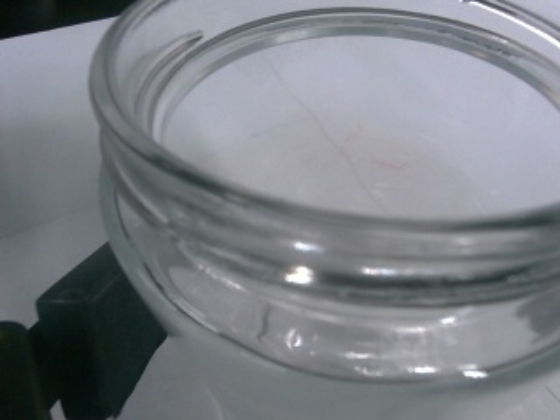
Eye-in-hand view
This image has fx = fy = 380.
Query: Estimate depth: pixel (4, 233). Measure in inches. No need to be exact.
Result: Approx. 9 inches.
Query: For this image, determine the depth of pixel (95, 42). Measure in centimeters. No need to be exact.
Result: Approx. 36 centimeters.
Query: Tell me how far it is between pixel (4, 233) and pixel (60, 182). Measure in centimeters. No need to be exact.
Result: Approx. 4 centimeters.
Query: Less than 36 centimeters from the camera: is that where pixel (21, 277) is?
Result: Yes.
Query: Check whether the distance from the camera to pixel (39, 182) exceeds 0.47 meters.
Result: No.
